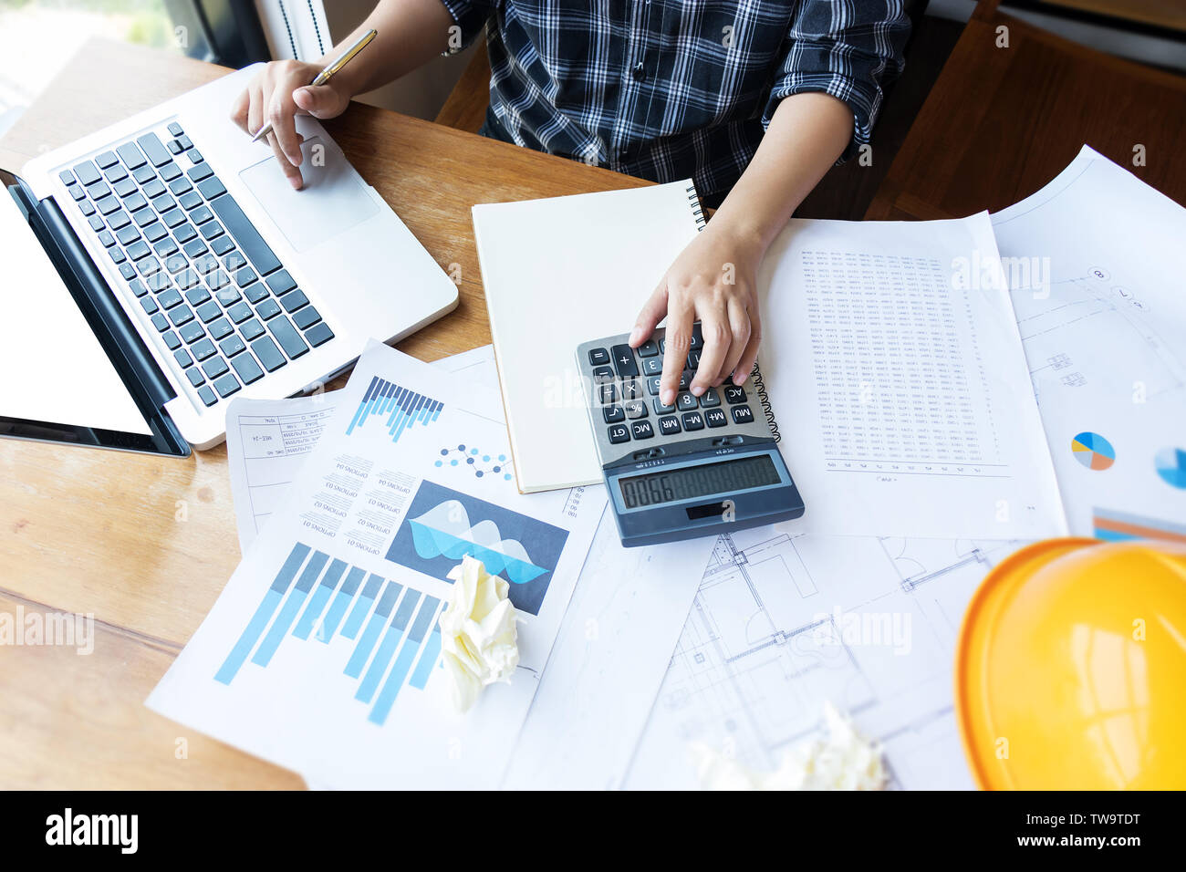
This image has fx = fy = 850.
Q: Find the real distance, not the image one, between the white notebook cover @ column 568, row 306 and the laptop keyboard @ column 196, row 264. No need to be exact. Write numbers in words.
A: Thirty-three centimetres
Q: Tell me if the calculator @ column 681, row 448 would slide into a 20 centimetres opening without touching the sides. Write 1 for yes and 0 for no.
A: 1
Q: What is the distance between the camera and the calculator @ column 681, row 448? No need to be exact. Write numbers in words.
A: Sixty-eight centimetres
